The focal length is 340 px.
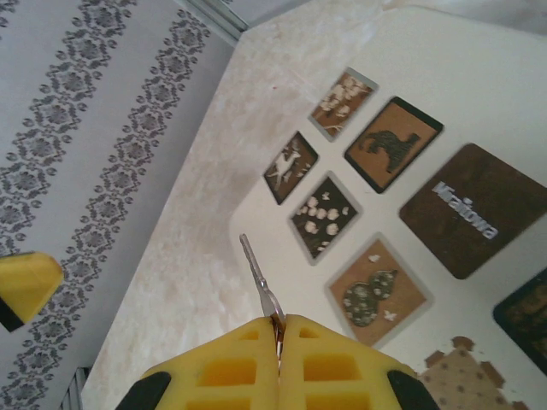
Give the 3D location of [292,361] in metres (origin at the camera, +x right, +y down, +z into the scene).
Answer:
(0.004, 0.031, 0.067)

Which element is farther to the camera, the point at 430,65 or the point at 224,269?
the point at 224,269

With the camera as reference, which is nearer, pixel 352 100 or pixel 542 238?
pixel 542 238

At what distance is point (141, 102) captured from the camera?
0.61 m

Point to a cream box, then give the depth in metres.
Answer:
(461, 43), 0.146 metres

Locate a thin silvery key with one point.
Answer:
[260,278]

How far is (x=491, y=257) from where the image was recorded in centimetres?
10.8

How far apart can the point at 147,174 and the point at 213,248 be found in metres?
0.30

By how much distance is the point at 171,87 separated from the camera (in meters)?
0.64

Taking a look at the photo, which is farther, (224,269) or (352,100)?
(224,269)

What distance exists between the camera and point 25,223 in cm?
55.0

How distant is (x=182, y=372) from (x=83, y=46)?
25.23 inches

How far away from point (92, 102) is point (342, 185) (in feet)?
1.82

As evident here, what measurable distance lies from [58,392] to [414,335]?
2.455 ft

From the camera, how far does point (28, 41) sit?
50.9cm

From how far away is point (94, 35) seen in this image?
553mm

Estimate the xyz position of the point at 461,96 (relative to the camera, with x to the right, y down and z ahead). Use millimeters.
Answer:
(78, -46, 137)

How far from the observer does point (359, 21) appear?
0.35 metres

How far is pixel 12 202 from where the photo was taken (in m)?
0.54
